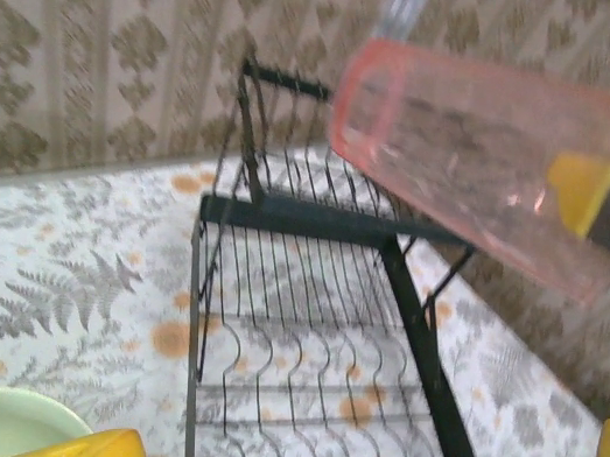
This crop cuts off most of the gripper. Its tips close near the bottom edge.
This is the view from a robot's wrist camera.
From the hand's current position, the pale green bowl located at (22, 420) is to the left.
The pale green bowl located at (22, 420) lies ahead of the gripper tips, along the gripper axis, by 169 mm.
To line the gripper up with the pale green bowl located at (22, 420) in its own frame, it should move 237 mm to the left and 153 mm down.
